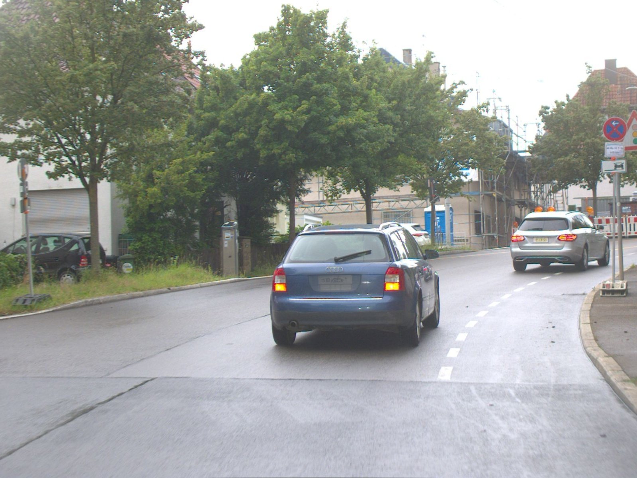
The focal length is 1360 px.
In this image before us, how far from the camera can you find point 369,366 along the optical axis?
14.6m

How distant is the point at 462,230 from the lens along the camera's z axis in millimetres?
61705

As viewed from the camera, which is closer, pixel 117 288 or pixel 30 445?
pixel 30 445

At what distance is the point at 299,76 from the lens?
130 ft

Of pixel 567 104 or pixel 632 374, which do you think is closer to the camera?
pixel 632 374

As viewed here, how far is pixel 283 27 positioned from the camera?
135ft

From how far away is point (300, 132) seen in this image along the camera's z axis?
38.5 metres

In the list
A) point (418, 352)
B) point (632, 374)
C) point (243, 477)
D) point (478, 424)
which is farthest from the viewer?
point (418, 352)

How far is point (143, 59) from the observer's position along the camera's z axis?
29490 mm

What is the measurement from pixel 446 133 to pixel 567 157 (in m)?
21.5

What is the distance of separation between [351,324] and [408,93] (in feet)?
104

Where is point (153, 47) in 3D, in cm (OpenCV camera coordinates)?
(-357, -412, 2944)

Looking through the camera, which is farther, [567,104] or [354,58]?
[567,104]

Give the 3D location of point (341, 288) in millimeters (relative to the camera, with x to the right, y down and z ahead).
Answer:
(256, 538, 14883)

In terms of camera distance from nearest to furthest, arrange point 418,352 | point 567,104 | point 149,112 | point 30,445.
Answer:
point 30,445
point 418,352
point 149,112
point 567,104

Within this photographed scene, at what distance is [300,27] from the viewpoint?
4116cm

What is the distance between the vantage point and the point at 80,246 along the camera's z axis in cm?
3708

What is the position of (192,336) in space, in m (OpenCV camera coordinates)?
(-1.60, 1.23, 17.29)

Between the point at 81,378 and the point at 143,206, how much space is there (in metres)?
27.0

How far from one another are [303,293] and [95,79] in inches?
509

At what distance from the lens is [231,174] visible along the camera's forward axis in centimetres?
4058

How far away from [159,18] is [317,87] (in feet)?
33.0

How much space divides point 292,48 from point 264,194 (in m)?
4.82
